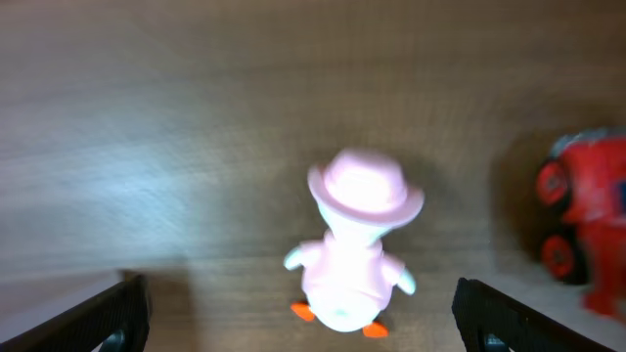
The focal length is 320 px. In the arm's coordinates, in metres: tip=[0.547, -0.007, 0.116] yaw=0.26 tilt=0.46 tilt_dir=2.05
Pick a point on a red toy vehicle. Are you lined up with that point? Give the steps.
Red toy vehicle: pixel (581, 177)
Spot straight below the gripper: (328, 238)
Offset right in the image ≈ 0.132 m
Offset up in the image ≈ 0.035 m
Image right, in the arm's axes = (cos(yaw), sin(yaw)) = (cos(0.26), sin(0.26)) = (0.966, 0.257)
Image up, in the arm's axes = (-sin(yaw), cos(yaw)) = (-0.257, 0.966)
Move = offset right * image right + offset up * image up = 0.132 * (0.966, 0.257) + 0.035 * (-0.257, 0.966) = (0.119, 0.068) m
Goal = tip + move = (0.547, -0.007) + (0.119, 0.068) = (0.666, 0.061) m
Distance to move = sqrt(0.119^2 + 0.068^2) = 0.137 m
Lined up (within 0.02 m)? 0.137 >= 0.02, so no
